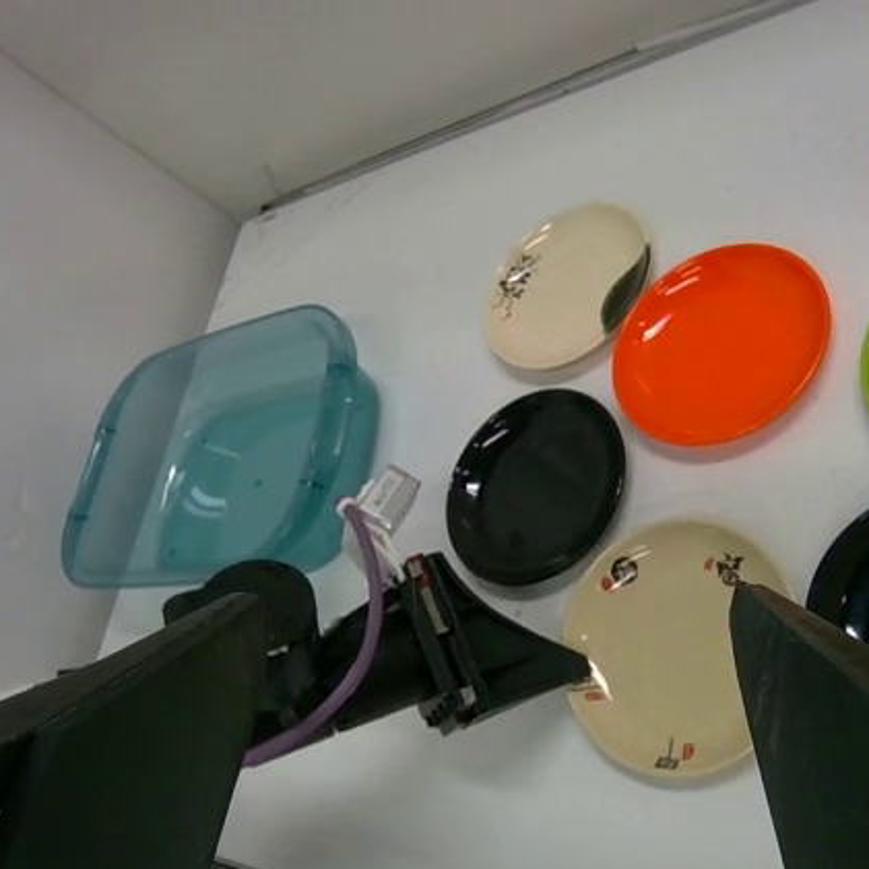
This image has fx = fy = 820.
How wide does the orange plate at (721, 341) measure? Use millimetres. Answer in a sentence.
The physical width of the orange plate at (721, 341) comes out to 148 mm.
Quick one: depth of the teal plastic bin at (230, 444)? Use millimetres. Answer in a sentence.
Measured from the camera, the teal plastic bin at (230, 444) is 844 mm away.
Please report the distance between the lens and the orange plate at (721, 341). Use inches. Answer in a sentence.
The orange plate at (721, 341) lies at roughly 21.6 in from the camera.
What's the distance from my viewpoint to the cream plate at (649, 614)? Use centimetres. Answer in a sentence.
The camera is separated from the cream plate at (649, 614) by 50.8 cm.
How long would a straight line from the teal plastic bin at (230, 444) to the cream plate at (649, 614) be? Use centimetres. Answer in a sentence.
The direct distance between the teal plastic bin at (230, 444) and the cream plate at (649, 614) works out to 52.6 cm.
